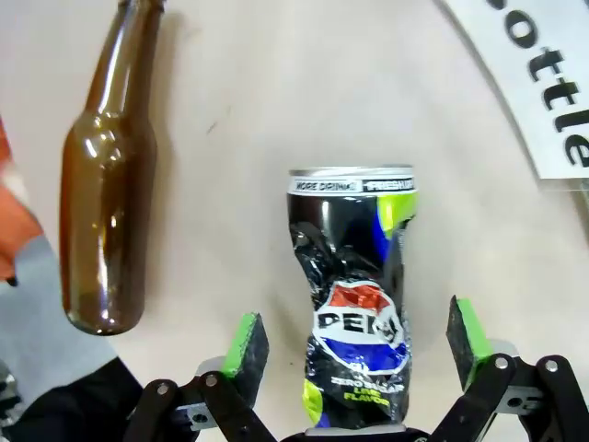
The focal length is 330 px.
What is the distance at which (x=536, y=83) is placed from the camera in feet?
0.348

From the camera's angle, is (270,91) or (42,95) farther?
(42,95)

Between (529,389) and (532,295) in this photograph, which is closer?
(529,389)

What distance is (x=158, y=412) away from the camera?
80 mm

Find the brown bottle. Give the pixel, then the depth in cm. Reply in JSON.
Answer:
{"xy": [102, 203], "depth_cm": 14.7}

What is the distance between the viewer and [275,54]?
0.153m

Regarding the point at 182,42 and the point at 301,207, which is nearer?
the point at 301,207

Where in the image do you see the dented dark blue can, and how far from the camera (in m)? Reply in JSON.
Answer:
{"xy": [352, 241], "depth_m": 0.120}

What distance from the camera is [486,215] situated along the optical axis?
0.153 meters

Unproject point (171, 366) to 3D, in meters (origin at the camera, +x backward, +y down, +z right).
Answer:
(-0.197, 0.093, -0.081)

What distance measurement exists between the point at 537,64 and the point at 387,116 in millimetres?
76

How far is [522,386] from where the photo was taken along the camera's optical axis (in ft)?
0.255

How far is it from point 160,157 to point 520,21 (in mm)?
187

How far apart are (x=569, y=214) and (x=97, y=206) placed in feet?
0.834

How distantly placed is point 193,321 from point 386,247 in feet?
0.413

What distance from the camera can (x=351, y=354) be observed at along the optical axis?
12.9 cm

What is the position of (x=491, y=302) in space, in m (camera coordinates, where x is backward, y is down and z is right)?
(-0.162, 0.043, 0.111)

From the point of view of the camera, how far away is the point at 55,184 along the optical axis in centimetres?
19.1

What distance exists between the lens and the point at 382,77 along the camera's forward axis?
0.484 feet
